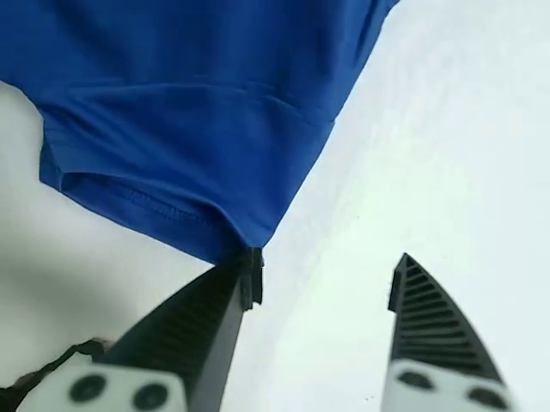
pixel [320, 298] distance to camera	9 inches
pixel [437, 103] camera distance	7 inches
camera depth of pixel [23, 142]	7 inches
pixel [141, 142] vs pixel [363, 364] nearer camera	pixel [141, 142]
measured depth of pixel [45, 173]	7 inches
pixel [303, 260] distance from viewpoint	8 inches
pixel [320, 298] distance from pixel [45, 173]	6 inches
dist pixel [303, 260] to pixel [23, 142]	6 inches
